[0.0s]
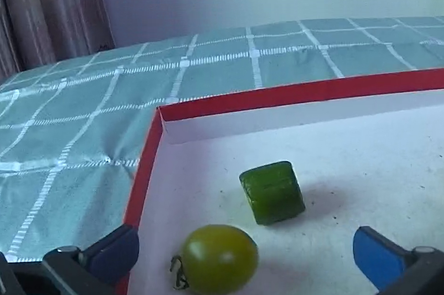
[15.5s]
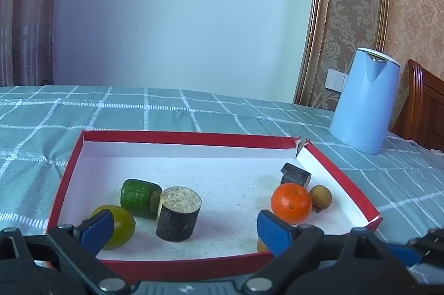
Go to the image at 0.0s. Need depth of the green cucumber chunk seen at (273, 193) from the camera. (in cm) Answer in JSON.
{"result_cm": 18.2}
